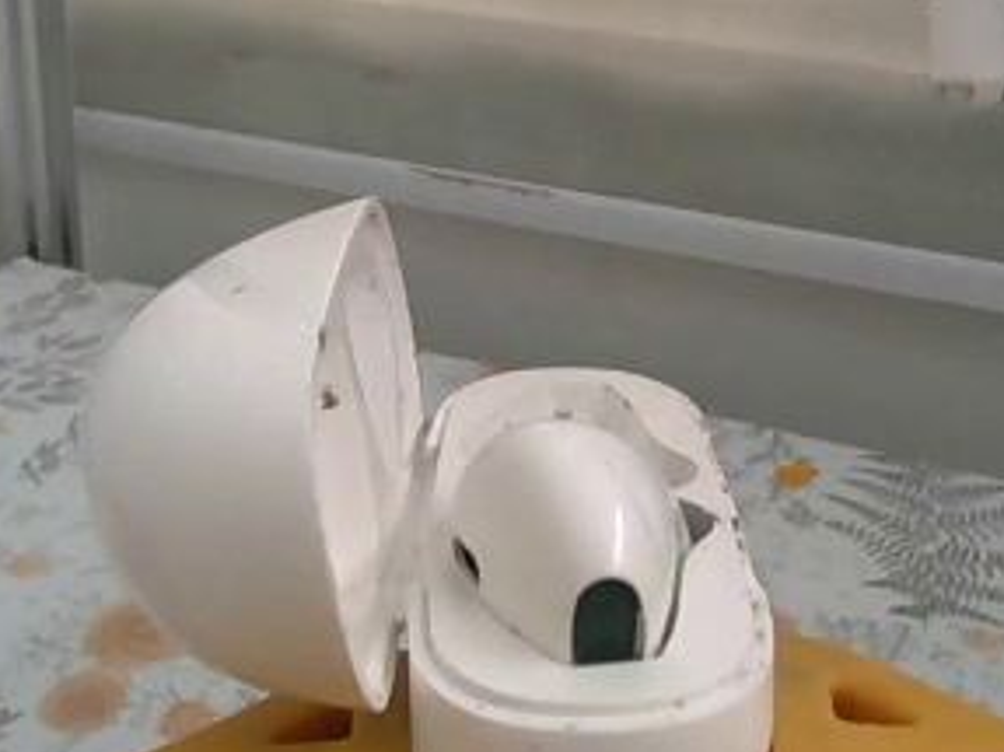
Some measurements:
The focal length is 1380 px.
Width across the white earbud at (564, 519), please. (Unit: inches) 0.5
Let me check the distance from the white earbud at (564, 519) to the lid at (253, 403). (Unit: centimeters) 1.7
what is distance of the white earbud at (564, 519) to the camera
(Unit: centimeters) 7.2
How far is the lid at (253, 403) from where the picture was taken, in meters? 0.072
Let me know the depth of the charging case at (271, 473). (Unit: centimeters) 7.1
